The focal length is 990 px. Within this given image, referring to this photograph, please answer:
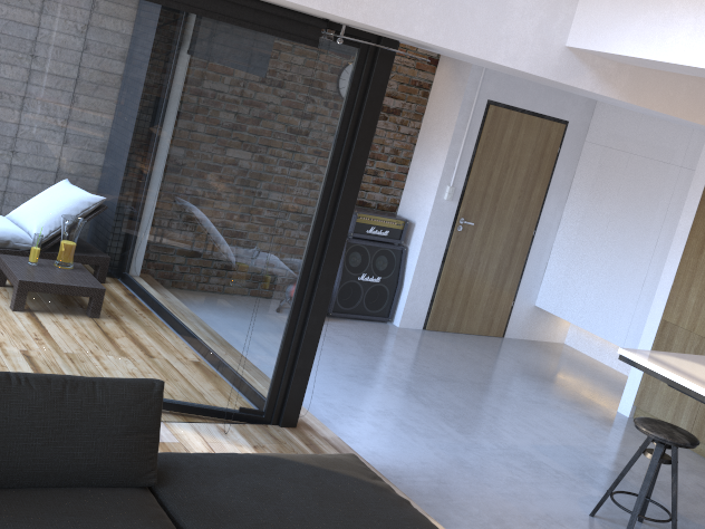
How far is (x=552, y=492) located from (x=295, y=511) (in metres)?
2.89

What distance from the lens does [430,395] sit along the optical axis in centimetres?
708

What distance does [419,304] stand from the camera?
29.1ft

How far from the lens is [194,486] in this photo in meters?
3.37

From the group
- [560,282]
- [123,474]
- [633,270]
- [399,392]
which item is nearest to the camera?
[123,474]

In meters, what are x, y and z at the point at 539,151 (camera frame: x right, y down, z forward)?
(1.70, -1.03, 9.06)

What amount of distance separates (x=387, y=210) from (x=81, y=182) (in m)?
4.63

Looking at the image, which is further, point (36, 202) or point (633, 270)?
point (633, 270)

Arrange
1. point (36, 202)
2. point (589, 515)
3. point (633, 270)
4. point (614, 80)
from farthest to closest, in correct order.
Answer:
point (633, 270) > point (589, 515) > point (614, 80) > point (36, 202)

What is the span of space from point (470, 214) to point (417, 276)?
73cm

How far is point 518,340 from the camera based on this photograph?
31.4 feet

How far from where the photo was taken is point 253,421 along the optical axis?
5.13 metres

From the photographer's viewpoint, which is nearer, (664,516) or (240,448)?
(240,448)

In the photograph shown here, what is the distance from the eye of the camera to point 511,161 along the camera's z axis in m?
8.92

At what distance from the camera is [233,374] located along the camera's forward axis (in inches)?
199

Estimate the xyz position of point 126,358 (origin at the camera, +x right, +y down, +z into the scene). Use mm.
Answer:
(-1120, 467, 4882)

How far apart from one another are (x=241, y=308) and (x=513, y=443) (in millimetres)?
2439

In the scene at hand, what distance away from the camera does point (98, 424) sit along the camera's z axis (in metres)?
3.15

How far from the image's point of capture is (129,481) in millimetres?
3233

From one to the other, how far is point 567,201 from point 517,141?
0.93 m

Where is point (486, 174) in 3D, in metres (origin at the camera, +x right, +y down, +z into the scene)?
(1.19, -0.80, 8.82)

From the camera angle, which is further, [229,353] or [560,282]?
[560,282]

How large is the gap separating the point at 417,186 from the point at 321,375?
2570mm
